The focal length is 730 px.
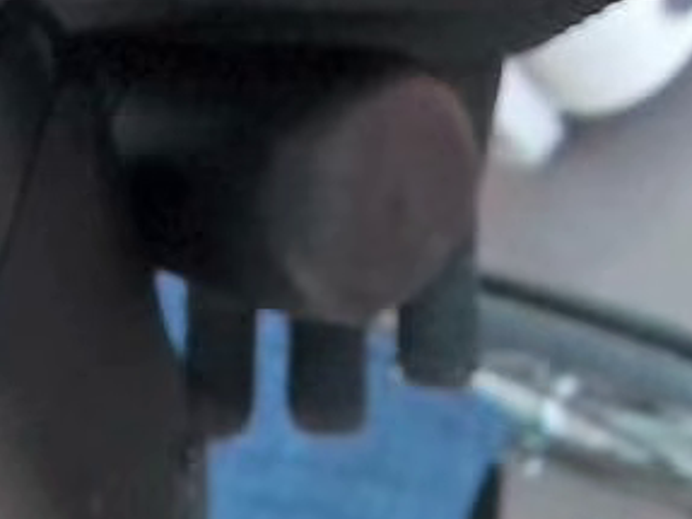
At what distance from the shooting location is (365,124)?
0.243 feet

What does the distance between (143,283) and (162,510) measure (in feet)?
0.090

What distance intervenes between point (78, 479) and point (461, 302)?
0.080m

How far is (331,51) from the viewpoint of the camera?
75 mm

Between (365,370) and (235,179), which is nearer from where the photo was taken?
(235,179)

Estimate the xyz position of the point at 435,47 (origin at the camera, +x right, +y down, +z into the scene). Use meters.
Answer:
(0.009, -0.022, 0.079)

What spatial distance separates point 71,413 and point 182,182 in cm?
2.7

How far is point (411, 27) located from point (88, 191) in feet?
0.118

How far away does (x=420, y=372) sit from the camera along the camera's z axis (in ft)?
0.478

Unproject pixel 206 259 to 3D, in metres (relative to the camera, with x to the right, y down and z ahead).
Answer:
(-0.016, 0.000, 0.079)

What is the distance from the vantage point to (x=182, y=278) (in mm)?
83

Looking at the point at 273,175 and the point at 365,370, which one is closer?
the point at 273,175

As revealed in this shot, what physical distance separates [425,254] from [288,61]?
0.026 meters

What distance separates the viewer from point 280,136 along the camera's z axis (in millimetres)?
73

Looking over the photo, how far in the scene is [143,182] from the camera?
78 mm

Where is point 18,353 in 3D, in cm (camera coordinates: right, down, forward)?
(-2.8, 0.8, 5.9)

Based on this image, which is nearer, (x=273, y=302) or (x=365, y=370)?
(x=273, y=302)

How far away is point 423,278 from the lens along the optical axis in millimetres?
85

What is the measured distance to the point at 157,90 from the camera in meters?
0.077

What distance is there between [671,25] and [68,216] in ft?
2.068

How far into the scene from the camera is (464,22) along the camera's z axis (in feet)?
0.248
